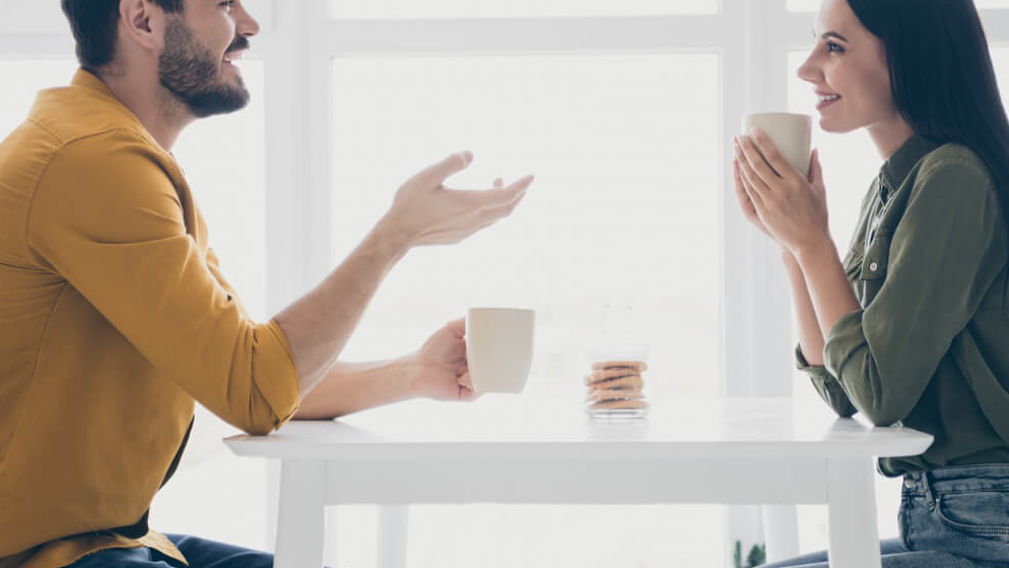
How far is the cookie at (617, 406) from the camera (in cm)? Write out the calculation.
Endpoints: (586, 408), (648, 404)
Physical size ≈ 7.0 cm
Size in pixels = √((648 − 586)² + (408 − 404)²) = 62 px
Focal length ≈ 1140 px
Distance = focal length × physical size ÷ size in pixels = 1140 × 7.0 ÷ 62 = 128.7 cm
